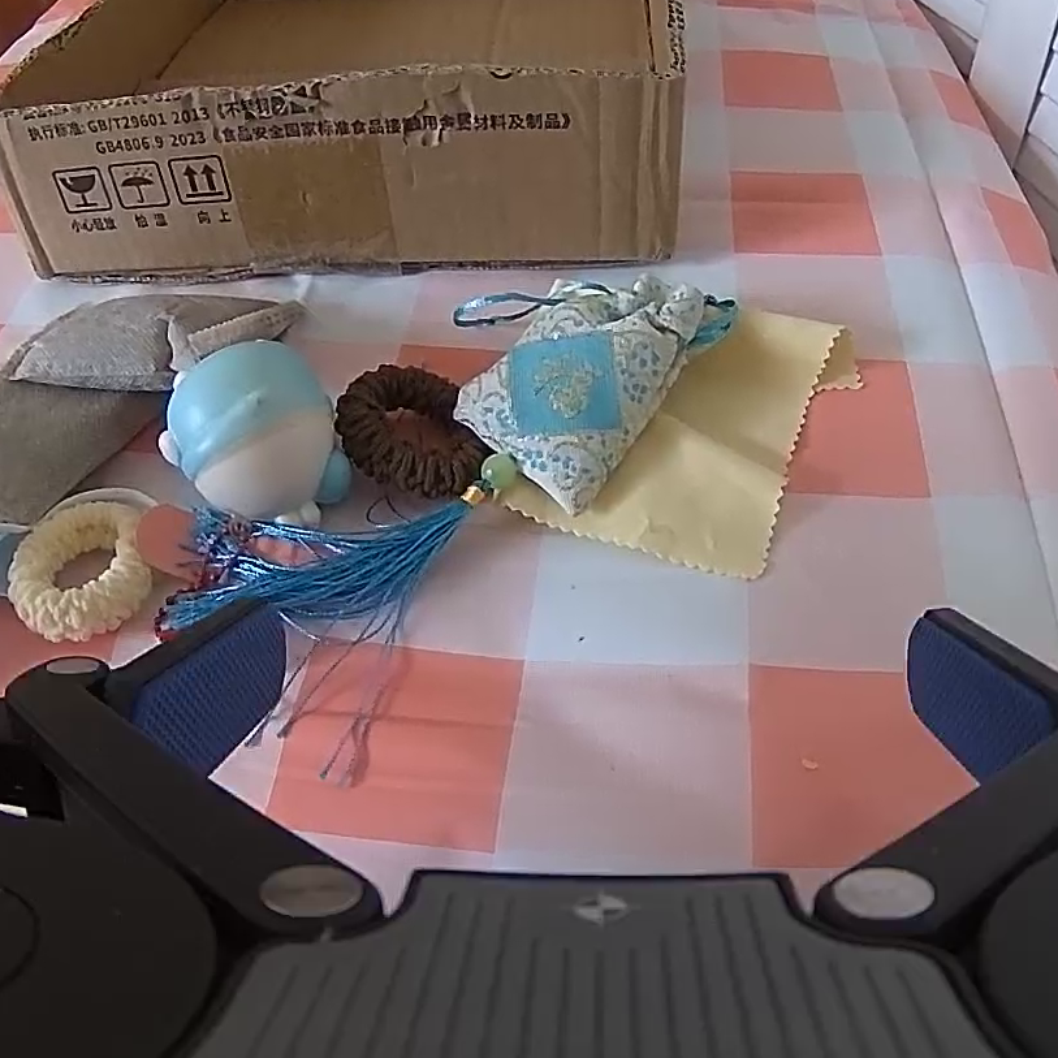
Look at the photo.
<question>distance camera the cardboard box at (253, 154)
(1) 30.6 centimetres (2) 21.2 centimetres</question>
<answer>1</answer>
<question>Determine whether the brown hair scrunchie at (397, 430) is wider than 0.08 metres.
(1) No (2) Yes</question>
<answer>1</answer>
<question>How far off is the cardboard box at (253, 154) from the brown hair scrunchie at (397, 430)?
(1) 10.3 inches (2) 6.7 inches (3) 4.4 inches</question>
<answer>3</answer>
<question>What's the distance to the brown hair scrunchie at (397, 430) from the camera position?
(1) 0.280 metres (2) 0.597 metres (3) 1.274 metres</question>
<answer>1</answer>
